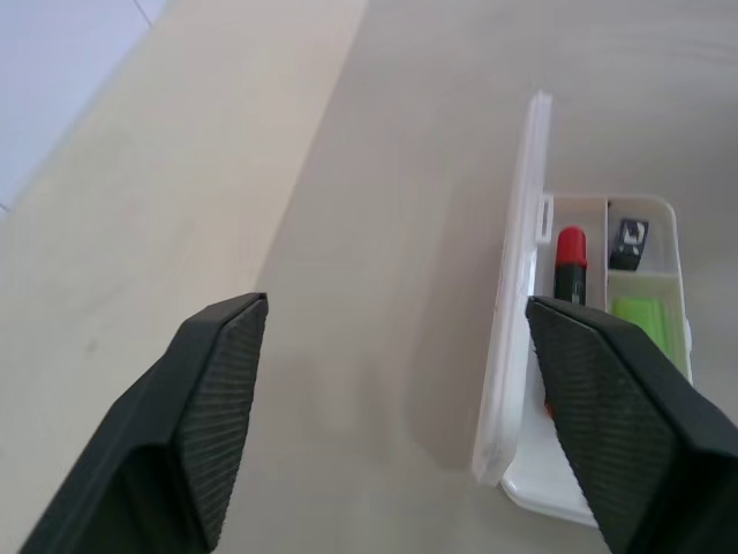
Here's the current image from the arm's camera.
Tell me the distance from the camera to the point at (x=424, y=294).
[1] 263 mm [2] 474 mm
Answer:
1
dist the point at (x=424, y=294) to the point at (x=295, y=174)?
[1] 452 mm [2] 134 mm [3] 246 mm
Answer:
2
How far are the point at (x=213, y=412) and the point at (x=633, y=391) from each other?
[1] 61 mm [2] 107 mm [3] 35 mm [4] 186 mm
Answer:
1
